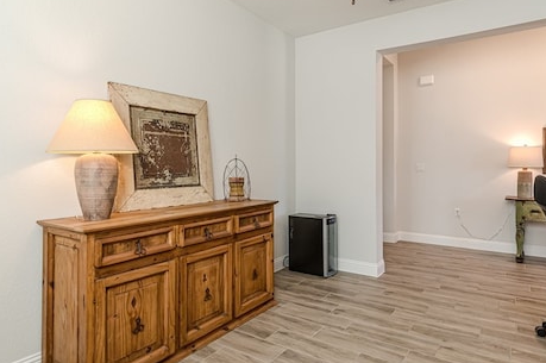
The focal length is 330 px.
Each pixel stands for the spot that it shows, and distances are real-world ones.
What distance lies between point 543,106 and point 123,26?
486 cm

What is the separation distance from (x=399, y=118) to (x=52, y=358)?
16.4 feet

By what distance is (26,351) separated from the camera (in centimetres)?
205

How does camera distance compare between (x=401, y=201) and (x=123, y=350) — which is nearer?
(x=123, y=350)

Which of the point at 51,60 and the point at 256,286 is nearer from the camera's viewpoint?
the point at 51,60

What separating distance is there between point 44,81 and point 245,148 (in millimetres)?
1870

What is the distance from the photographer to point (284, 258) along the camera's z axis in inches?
161

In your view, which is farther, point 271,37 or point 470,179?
point 470,179

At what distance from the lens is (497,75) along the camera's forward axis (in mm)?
4333

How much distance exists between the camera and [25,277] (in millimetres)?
2037

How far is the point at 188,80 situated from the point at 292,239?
2.09m

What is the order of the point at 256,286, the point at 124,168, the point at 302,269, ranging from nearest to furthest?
the point at 124,168 → the point at 256,286 → the point at 302,269

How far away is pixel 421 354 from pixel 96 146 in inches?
92.7

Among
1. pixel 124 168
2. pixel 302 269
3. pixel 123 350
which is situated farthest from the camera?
pixel 302 269

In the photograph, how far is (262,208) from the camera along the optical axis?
2.96m

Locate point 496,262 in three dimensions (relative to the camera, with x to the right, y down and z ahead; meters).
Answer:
(2.77, 1.00, 4.02)

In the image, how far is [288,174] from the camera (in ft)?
13.6

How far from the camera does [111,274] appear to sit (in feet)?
6.12

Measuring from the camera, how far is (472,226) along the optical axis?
15.2ft

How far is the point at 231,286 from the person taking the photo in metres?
2.61

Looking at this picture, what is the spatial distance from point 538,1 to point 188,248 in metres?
3.55

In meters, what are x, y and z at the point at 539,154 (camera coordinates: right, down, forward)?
(3.25, -0.33, 3.85)

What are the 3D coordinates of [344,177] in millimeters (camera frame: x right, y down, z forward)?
(855, -48, 3913)
